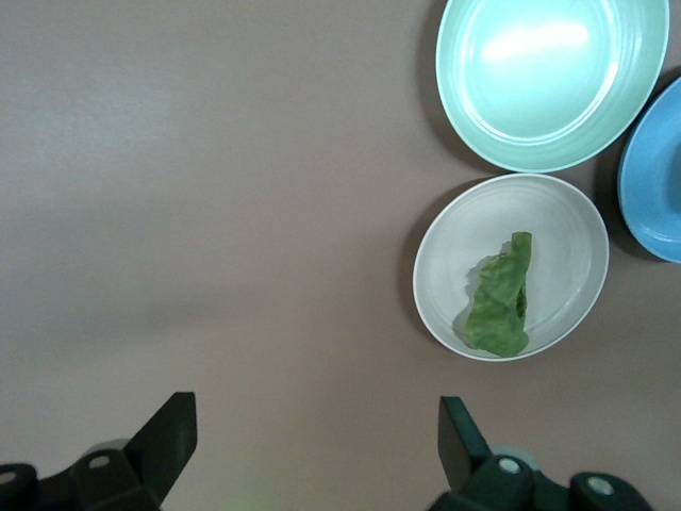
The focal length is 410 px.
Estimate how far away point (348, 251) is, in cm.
41.6
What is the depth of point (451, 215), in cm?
40.2
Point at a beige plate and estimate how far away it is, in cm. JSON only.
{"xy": [564, 234], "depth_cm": 41.8}
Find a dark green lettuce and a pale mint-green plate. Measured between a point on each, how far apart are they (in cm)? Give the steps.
Dark green lettuce: at (498, 300), depth ≈ 40.1 cm
Pale mint-green plate: at (543, 75), depth ≈ 36.6 cm
Offset in the image plane ≈ 20.7 cm
Depth offset = 40.1 - 36.6 = 3.5 cm
Distance = √(offset in the image plane² + depth offset²) = √(20.7² + 3.5²) = 21.0 cm
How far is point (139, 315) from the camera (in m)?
0.423
